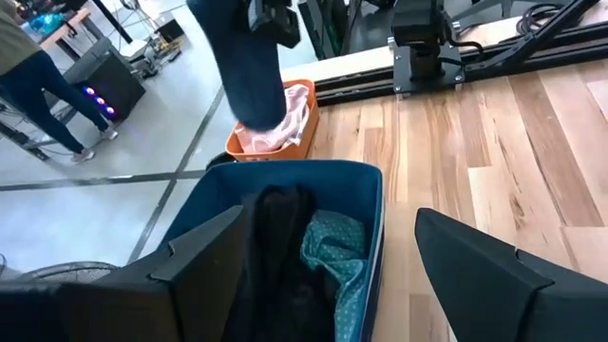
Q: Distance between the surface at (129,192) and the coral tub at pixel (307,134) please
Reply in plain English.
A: The distance of the surface at (129,192) from the coral tub at pixel (307,134) is about 217.1 centimeters.
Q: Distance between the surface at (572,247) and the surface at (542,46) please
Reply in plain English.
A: The distance of the surface at (572,247) from the surface at (542,46) is about 35.0 centimeters.
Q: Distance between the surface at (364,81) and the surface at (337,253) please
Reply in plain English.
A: The distance of the surface at (364,81) from the surface at (337,253) is about 43.1 centimeters.
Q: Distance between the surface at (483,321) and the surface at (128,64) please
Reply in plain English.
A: The distance of the surface at (483,321) from the surface at (128,64) is about 412.8 centimeters.
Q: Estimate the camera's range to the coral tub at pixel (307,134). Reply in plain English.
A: The coral tub at pixel (307,134) lies at roughly 60.8 centimeters from the camera.
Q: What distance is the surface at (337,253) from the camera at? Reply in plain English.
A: Along the camera's viewing axis, the surface at (337,253) is 39.1 centimeters out.
